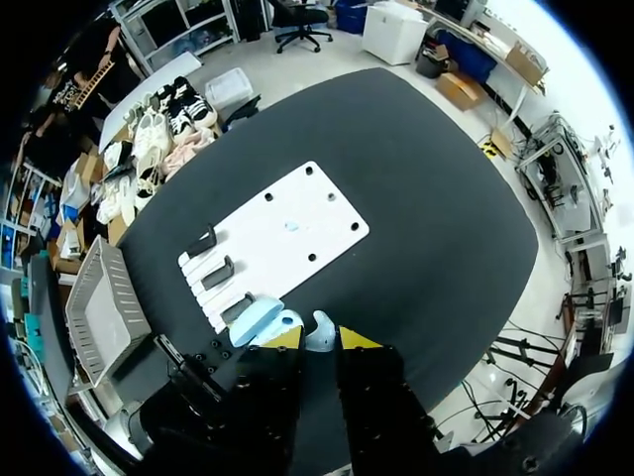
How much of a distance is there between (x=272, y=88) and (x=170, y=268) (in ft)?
5.593

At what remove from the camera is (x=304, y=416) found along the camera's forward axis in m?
0.276

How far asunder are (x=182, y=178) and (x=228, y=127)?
0.926 meters

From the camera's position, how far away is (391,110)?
38.0cm

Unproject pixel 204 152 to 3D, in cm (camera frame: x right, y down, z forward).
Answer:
(-24.8, -20.6, 35.9)

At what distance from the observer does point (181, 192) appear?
343 mm

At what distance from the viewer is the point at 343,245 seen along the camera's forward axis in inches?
12.55

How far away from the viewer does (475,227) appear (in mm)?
336

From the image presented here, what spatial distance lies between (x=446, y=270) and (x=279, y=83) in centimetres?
185.1

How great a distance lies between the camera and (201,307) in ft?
1.005

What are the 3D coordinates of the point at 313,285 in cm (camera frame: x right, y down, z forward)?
(-1.2, 5.5, 31.6)

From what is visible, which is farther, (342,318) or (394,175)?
(394,175)

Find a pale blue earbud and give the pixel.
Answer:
(326, 330)

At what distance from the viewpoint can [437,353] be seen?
11.67 inches

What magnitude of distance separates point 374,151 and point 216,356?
397 mm

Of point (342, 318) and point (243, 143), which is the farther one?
point (243, 143)

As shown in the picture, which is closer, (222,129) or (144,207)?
(144,207)

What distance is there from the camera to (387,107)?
15.01 inches
